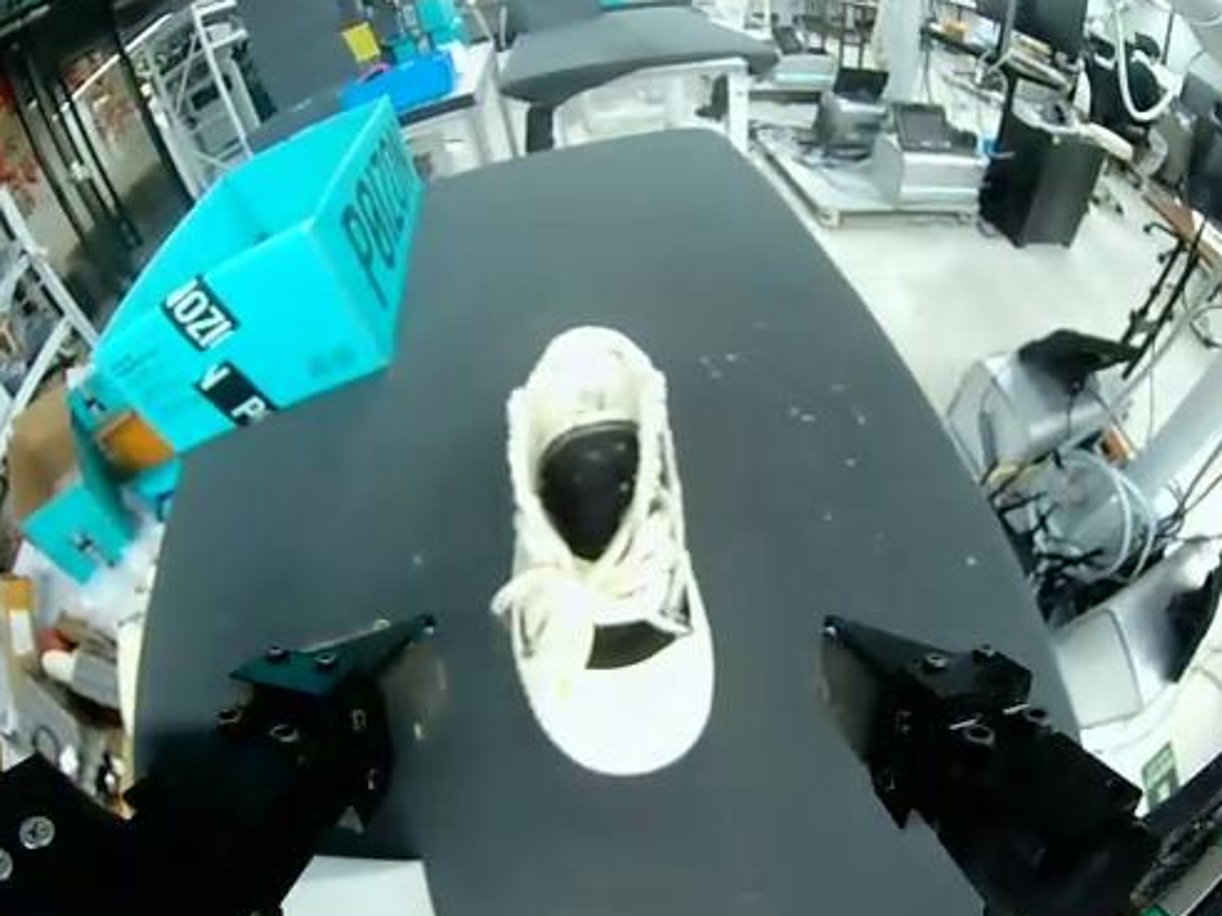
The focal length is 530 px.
what's the camera-frame offset from the shoebox seen at (267, 304) to the black tongue seen at (593, 461) (left/right, up/down, forward/back)? -> right 26.7cm, down 11.9cm, back 7.4cm
Which way must the shoebox move to reach the sneaker, left or right? -> right
is the sneaker narrow enough for a gripper opening of 3.4cm? -> no
Is the sneaker supposed to come closer to the camera or go farther from the camera to get to the shoebox? -> farther
With respect to the sneaker, does the shoebox appear down or up in the frame? -> up
